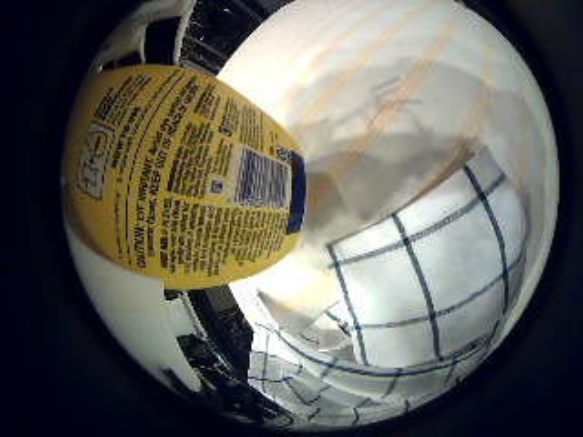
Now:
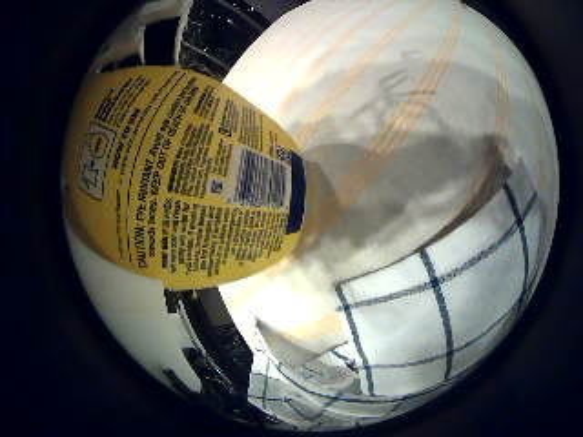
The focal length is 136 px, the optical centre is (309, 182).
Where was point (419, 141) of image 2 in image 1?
[395, 133]
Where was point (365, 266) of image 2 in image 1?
[351, 228]
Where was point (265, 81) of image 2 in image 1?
[268, 75]
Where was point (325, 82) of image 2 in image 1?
[323, 82]
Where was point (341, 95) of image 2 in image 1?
[336, 95]
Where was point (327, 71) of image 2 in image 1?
[325, 72]
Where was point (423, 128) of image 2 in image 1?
[399, 124]
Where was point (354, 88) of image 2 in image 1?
[347, 89]
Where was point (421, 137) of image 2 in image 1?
[397, 131]
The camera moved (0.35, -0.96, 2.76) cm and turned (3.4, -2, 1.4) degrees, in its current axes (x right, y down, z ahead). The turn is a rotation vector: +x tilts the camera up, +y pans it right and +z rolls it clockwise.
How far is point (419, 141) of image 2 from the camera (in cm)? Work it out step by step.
Same point in image 1: (395, 133)
Lens distortion: too large to triangulate
Depth ~ 6.9 cm
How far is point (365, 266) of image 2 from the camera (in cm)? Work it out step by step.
Same point in image 1: (351, 228)
Lens distortion: too large to triangulate
Depth ~ 7.2 cm
